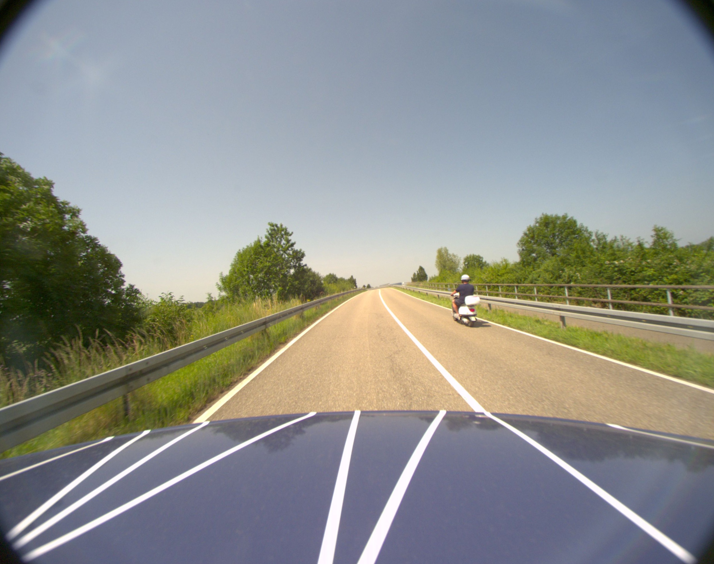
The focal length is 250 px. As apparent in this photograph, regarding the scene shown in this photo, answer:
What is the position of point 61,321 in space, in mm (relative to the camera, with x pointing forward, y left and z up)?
(5493, 6442, -868)

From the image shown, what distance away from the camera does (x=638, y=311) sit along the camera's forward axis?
8.92 m

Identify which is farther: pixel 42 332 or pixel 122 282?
pixel 122 282

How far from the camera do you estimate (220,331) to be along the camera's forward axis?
7.36 meters

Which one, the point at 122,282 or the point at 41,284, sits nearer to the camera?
the point at 41,284

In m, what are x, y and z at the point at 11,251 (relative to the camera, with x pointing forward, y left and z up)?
(5.48, 7.48, 0.66)

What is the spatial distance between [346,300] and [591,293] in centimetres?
1749

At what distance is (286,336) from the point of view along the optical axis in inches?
293

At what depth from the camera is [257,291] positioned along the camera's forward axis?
19.6m

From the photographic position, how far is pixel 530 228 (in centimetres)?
1799

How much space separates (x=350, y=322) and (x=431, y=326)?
3432 millimetres

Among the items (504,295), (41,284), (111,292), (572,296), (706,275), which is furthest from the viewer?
(504,295)

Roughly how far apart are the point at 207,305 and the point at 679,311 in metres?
18.1

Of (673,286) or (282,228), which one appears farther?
(282,228)

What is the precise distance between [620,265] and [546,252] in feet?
22.2

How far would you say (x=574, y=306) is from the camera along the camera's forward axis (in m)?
11.8

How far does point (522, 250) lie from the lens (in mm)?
18413

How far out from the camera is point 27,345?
15.8 ft

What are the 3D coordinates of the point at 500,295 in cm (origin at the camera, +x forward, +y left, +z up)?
(1848, -1054, -102)

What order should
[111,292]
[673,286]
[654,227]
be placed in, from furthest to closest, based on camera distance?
1. [654,227]
2. [673,286]
3. [111,292]

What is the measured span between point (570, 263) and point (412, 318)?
10324 mm

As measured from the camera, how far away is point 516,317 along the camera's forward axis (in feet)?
33.3

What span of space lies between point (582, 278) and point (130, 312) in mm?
17664
